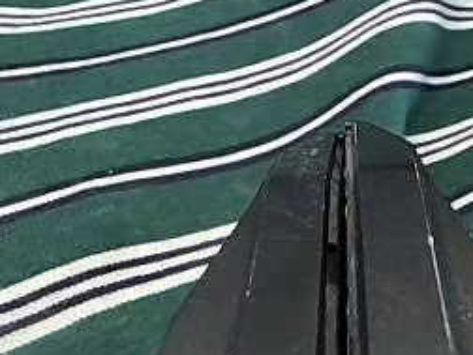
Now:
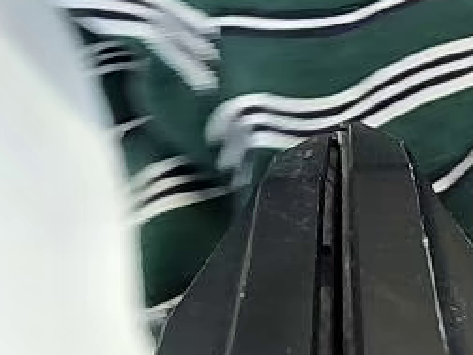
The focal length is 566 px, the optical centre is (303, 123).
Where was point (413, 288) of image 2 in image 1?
on the gripper
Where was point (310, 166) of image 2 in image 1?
on the gripper
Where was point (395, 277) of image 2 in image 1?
on the gripper
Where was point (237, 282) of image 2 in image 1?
on the gripper
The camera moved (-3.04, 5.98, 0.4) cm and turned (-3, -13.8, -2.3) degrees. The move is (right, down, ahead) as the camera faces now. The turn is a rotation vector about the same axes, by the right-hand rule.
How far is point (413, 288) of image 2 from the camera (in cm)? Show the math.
Same point in image 1: it moves with the camera, so can't triangulate
Depth by eye ≈ 6.0 cm
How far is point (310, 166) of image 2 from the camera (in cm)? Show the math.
Same point in image 1: it moves with the camera, so can't triangulate
Depth by eye ≈ 7.8 cm
